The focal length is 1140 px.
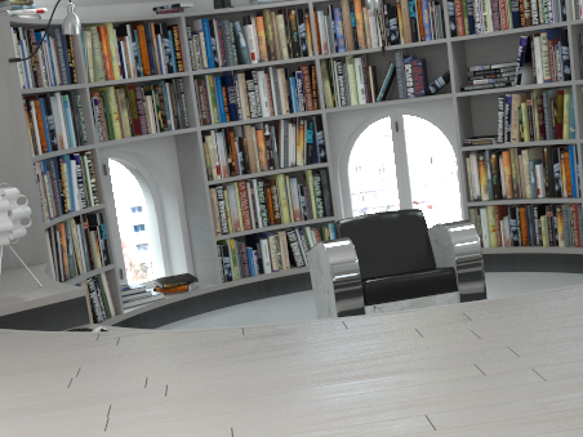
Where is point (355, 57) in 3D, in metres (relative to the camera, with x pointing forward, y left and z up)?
(8.47, -0.47, 1.18)

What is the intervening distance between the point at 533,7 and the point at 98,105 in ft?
9.55

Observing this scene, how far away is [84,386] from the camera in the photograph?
11.4 feet

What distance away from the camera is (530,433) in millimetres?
2527

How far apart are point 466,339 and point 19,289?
9.23 ft

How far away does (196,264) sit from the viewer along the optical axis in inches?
325

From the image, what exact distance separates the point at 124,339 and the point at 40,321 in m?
1.27

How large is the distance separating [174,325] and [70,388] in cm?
421

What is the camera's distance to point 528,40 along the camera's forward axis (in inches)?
305

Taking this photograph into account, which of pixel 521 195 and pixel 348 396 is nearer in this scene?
pixel 348 396

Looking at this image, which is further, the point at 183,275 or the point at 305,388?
the point at 183,275

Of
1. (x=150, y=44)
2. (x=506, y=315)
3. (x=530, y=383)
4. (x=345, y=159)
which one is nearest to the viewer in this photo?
(x=530, y=383)

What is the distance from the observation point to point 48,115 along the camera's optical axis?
271 inches

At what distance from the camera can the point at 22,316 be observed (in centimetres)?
518

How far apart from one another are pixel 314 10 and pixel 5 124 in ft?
8.81

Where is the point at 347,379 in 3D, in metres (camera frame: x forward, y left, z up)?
(3.17, -0.16, -0.45)

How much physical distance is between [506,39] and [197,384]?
5381mm

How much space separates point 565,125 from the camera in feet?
25.0

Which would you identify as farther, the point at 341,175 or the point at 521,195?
the point at 341,175

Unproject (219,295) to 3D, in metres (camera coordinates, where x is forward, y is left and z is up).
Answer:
(8.04, 0.50, -0.55)

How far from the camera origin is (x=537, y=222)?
7.92 metres

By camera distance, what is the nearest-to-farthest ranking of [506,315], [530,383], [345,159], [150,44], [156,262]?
[530,383] < [506,315] < [150,44] < [345,159] < [156,262]

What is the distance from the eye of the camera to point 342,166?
8.75 metres
